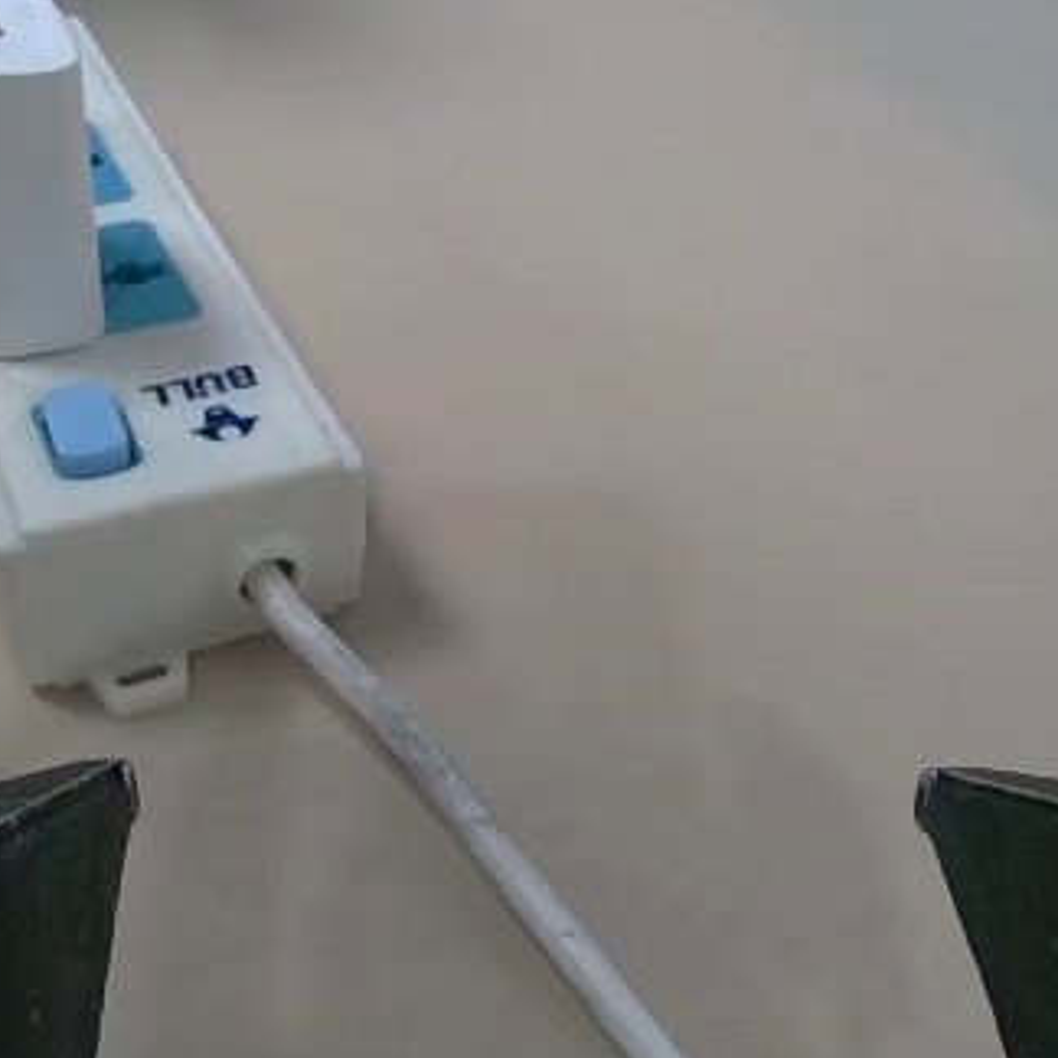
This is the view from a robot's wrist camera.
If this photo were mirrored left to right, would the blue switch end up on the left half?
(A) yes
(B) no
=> B
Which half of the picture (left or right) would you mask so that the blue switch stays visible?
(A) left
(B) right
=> B
